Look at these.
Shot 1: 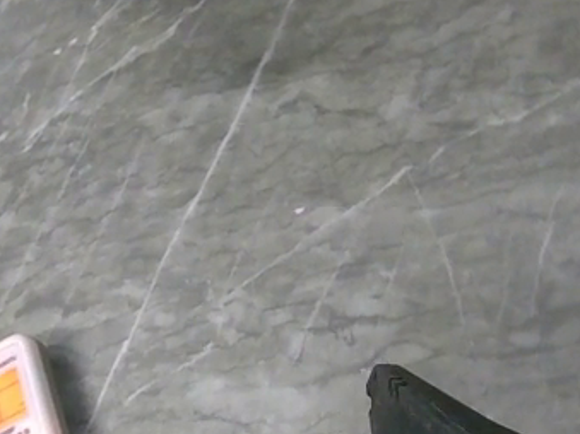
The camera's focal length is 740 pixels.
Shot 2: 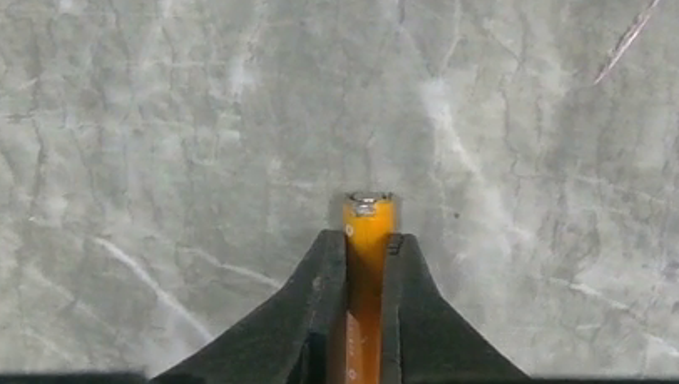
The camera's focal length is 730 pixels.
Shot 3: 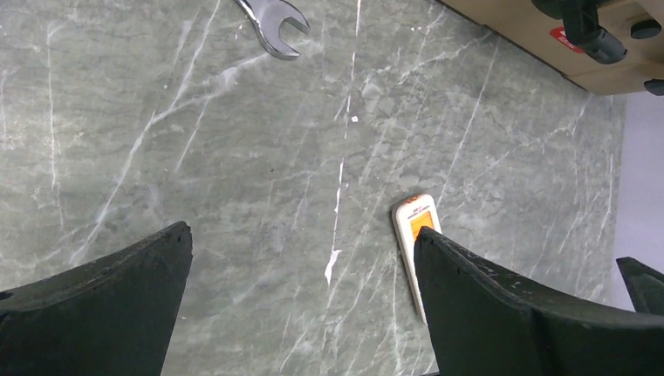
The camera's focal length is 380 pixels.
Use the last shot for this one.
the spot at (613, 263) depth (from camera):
677 millimeters
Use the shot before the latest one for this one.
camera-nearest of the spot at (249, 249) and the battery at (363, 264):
the battery at (363, 264)
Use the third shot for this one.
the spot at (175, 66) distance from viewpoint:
260 millimeters
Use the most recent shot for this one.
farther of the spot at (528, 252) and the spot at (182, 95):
the spot at (528, 252)
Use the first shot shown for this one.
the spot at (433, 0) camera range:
337 millimeters
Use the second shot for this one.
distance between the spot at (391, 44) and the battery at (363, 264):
47 millimeters
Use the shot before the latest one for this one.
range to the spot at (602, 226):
149 millimeters
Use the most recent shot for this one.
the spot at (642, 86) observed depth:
522 millimeters
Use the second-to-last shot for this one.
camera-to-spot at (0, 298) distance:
163 millimeters
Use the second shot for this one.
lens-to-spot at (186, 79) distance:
149 millimeters
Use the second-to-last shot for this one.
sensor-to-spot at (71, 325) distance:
163 millimeters
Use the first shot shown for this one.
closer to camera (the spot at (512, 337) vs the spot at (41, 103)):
the spot at (512, 337)
